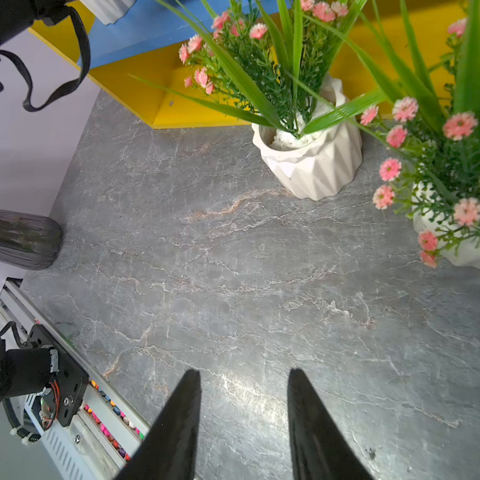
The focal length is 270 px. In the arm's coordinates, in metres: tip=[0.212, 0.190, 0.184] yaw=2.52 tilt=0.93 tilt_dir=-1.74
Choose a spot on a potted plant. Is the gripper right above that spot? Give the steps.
Potted plant: at (251, 61)
Spot straight below the gripper: (343, 358)
Error right in the image ≈ -0.005 m
Error up in the image ≈ 0.165 m
Image right, in the arm's axes = (cos(yaw), sin(yaw)) = (cos(2.52), sin(2.52)) = (-0.813, 0.582)
Image up, in the arm's axes = (-sin(yaw), cos(yaw)) = (-0.582, -0.813)
Move = error right × image right + error up × image up = -0.005 × (-0.813, 0.582) + 0.165 × (-0.582, -0.813) = (-0.092, -0.137) m
New position = tip + move = (0.212, 0.190) + (-0.092, -0.137) = (0.120, 0.053) m
Distance to move = √((-0.092)² + (-0.137)²) = 0.165 m
Lined up (within 0.02 m)? 0.165 ≥ 0.02, so no
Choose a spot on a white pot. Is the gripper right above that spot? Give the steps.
White pot: at (315, 169)
Spot straight below the gripper: (343, 358)
Error right in the image ≈ 0.005 m, after correcting for the viewing angle (in raw pixels, the point is left of the landing spot)
Error up in the image ≈ 0.144 m
Image right, in the arm's axes = (cos(yaw), sin(yaw)) = (cos(2.52), sin(2.52)) = (-0.813, 0.582)
Image up, in the arm's axes = (-sin(yaw), cos(yaw)) = (-0.582, -0.813)
Move = error right × image right + error up × image up = 0.005 × (-0.813, 0.582) + 0.144 × (-0.582, -0.813) = (-0.088, -0.114) m
New position = tip + move = (0.212, 0.190) + (-0.088, -0.114) = (0.124, 0.076) m
Distance to move = √((-0.088)² + (-0.114)²) = 0.144 m
Lined up (within 0.02 m)? 0.144 ≥ 0.02, so no
